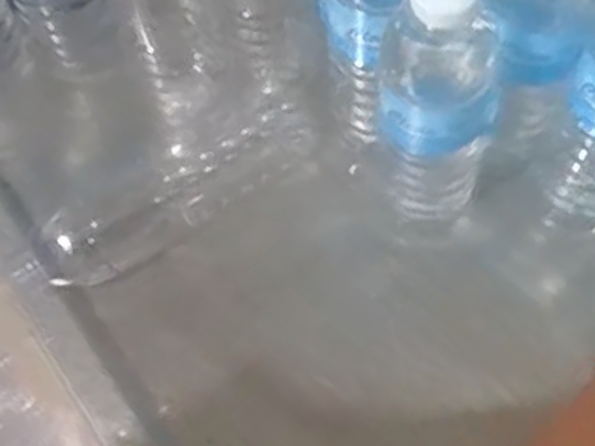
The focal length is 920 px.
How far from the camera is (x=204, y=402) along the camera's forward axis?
0.547m

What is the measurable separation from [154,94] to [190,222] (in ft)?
0.283

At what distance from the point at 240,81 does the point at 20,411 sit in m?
0.609

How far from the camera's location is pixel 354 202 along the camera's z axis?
0.612 metres

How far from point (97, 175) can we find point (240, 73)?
116mm

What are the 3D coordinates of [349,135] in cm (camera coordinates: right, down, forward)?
(3.5, -5.8, 62.4)

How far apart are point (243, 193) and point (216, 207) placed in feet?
0.067

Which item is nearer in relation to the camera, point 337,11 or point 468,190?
point 337,11

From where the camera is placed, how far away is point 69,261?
57.5cm

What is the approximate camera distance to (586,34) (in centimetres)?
49.2

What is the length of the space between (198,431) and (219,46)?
0.811ft

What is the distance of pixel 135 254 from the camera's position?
598 mm

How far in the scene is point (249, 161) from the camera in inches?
24.01

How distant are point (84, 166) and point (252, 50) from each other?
0.139 meters

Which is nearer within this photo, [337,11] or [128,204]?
[337,11]

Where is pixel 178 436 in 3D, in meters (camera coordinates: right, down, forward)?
(-0.071, 0.126, 0.540)

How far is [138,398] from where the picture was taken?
0.552m

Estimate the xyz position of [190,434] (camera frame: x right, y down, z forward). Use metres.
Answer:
(-0.064, 0.126, 0.542)

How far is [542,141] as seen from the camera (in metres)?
0.605

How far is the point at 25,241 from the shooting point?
57.4 cm
